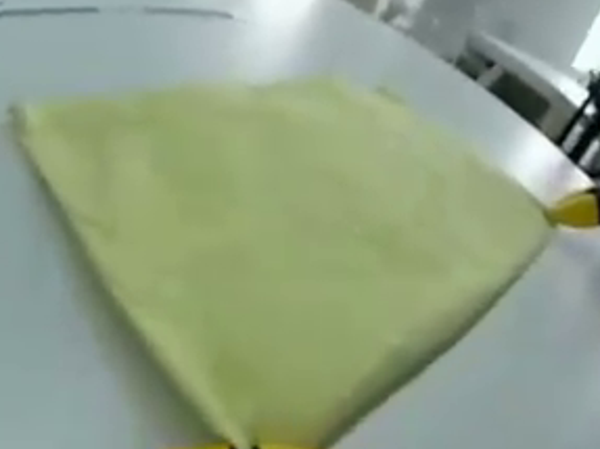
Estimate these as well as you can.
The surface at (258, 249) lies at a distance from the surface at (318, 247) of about 3.1 centimetres.
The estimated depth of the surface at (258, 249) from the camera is 18.9 centimetres.
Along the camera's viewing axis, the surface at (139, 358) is 13.7 centimetres out.
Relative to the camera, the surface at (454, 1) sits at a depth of 439.8 centimetres.
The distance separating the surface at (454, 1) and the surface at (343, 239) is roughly 521.7 centimetres.
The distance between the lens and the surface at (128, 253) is 16.2 centimetres.
